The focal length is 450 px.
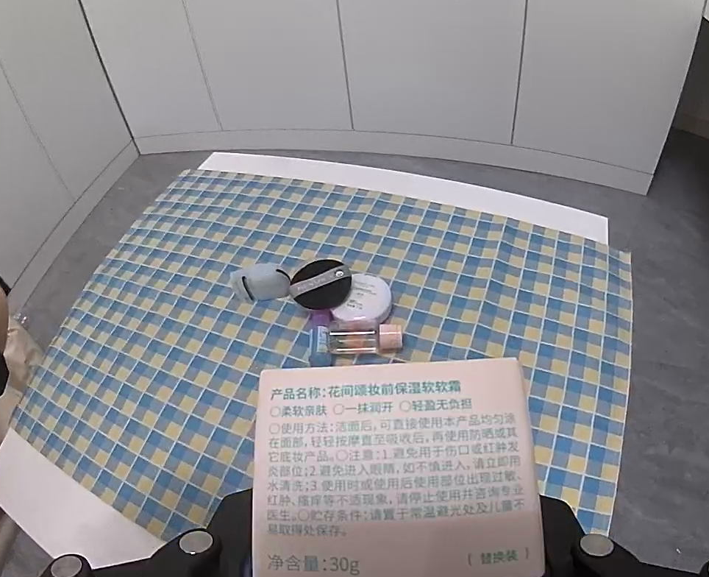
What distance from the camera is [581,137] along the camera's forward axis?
1.098 m

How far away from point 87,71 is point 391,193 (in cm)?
138.3

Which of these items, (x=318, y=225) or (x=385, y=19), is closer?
(x=318, y=225)

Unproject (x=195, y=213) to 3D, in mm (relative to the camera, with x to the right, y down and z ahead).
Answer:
(-200, -97, 541)

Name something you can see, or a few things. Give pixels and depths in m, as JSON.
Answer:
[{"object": "pale blue case", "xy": [261, 281], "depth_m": 0.413}, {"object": "white compact", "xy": [362, 299], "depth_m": 0.400}, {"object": "black round puff", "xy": [321, 285], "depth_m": 0.396}, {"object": "cloth", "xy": [154, 377], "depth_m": 0.392}, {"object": "small bottle", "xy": [364, 340], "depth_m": 0.385}]

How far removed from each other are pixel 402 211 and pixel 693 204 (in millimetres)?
1189

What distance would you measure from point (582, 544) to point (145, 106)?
1725 millimetres

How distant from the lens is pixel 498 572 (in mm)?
62

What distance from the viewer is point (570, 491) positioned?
0.927 ft

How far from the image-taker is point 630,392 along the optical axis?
0.779 metres

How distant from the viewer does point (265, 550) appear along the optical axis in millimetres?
68

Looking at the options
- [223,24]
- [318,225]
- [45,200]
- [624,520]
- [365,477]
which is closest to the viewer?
[365,477]

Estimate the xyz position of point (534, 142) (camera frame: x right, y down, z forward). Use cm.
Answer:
(49.7, -42.5, 116.9)

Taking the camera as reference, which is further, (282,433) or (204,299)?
(204,299)

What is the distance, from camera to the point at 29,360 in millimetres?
425

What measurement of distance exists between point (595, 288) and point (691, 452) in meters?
0.603

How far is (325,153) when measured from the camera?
139.9 cm

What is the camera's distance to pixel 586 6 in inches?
32.18
